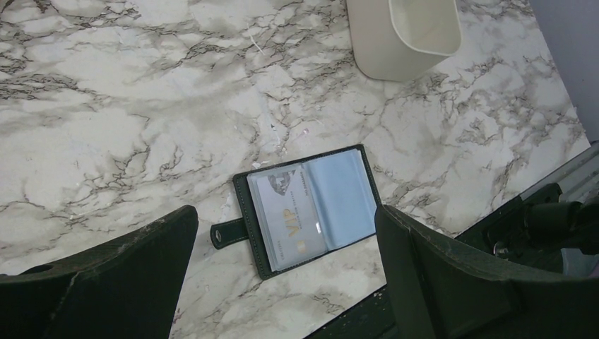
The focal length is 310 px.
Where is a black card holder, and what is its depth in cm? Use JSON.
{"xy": [238, 229], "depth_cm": 28.9}
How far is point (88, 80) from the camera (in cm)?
26.4
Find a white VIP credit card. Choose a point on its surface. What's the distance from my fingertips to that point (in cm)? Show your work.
Where the fingertips would meet: pixel (287, 212), depth ~ 14.9 cm
White VIP credit card: pixel (298, 245), depth ~ 30.0 cm
Ahead = object depth - fingertip depth = 30.0 - 14.9 = 15.1 cm
Right of the fingertips ~ 0.3 cm
Down from the fingertips ~ 5.2 cm
Total distance = sqrt(ahead**2 + right**2 + down**2) = sqrt(15.1**2 + 0.3**2 + 5.2**2) = 16.0 cm
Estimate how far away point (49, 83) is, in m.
0.252
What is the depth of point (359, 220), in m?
0.333
